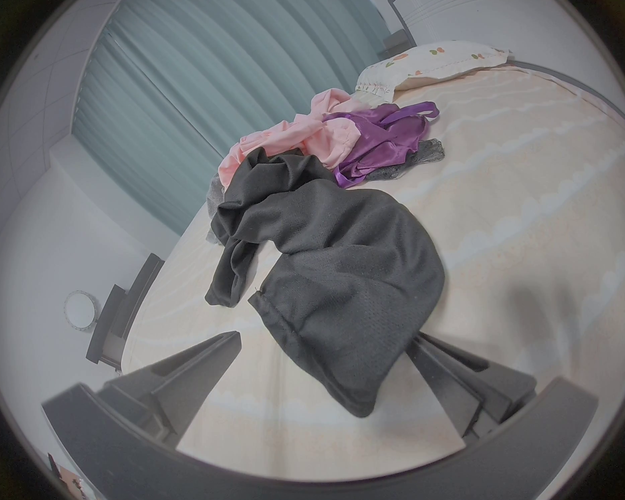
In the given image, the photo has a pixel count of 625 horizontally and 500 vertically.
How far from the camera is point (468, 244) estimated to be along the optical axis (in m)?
0.089

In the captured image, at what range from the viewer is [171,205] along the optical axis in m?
1.843

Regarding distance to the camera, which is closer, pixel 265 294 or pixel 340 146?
pixel 265 294

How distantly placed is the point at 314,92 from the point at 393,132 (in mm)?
1295

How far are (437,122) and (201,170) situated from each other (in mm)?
1969

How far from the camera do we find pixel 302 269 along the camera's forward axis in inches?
5.36

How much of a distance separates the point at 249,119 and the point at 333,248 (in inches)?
61.53

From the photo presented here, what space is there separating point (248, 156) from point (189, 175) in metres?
1.971

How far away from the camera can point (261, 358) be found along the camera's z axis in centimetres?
13.1

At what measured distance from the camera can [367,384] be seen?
71 mm

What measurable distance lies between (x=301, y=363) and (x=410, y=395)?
0.229 ft

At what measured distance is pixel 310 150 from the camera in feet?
0.667

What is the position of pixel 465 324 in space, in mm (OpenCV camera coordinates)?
(82, 40, 70)

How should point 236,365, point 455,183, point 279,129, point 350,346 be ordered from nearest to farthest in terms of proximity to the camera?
point 350,346 → point 455,183 → point 236,365 → point 279,129

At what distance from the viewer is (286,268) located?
0.158m

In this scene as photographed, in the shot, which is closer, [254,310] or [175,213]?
[254,310]

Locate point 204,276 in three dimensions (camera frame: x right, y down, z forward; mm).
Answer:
(-218, 54, 316)

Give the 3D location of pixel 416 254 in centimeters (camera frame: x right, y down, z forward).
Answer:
(6.6, 0.3, 9.9)

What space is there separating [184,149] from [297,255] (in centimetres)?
195.8

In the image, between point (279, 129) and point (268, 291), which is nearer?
point (268, 291)

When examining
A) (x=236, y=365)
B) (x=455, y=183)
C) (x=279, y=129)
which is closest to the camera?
(x=455, y=183)

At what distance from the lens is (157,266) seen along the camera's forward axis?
1940 mm

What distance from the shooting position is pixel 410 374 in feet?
0.236
